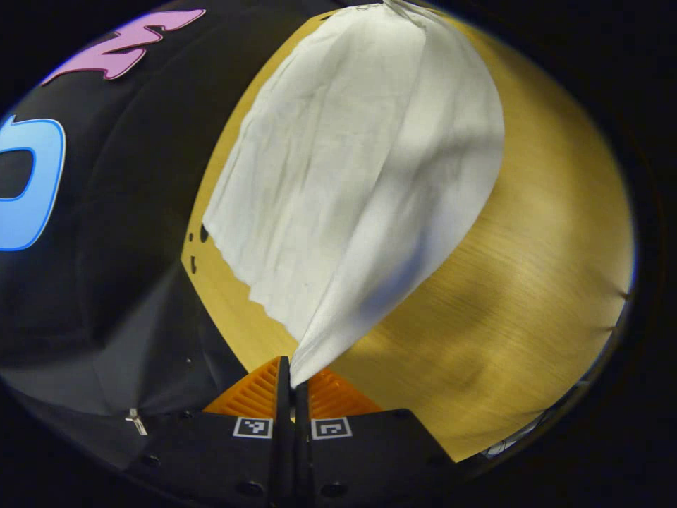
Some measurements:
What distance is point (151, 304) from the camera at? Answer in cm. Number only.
42.9

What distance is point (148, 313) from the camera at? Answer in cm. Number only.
41.5

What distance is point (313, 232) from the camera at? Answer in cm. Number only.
22.8

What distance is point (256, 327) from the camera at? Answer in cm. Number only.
27.6

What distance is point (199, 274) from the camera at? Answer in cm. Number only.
41.0

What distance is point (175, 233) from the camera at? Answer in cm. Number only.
46.2

